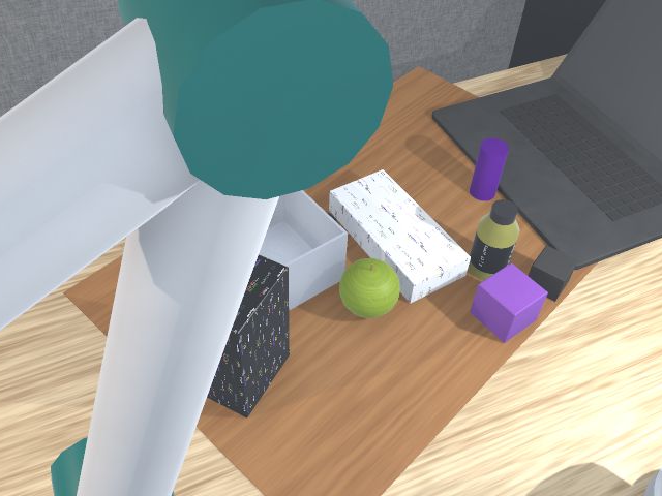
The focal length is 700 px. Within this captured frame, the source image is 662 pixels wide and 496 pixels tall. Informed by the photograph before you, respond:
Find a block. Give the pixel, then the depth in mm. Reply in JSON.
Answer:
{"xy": [508, 302], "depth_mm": 789}

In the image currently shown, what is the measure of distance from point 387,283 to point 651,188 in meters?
0.447

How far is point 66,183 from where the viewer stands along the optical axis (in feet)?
0.740

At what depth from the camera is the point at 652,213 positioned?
0.957m

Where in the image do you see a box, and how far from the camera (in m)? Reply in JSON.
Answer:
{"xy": [398, 234], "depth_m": 0.879}

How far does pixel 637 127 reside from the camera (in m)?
1.049

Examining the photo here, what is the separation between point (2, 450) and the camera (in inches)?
27.78

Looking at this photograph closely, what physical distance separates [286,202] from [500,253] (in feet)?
0.909

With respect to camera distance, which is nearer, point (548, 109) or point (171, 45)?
point (171, 45)

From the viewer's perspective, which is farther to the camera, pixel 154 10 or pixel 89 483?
pixel 89 483

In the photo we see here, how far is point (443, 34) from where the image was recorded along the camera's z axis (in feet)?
4.903

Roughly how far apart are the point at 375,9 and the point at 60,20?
0.595 metres

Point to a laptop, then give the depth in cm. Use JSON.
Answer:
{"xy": [623, 128], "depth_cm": 106.6}

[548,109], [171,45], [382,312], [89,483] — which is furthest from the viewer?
[548,109]

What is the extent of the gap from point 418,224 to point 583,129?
362 millimetres

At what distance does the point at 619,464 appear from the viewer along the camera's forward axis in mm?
725

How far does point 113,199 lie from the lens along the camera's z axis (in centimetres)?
23.4

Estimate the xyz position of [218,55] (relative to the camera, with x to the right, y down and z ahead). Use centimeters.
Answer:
(-3.4, -5.8, 20.7)

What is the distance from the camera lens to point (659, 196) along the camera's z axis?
0.979 metres

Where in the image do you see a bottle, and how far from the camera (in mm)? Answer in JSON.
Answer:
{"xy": [494, 240], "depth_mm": 828}

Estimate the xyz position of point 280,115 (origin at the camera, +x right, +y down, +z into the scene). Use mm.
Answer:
(-17, -45, 233)
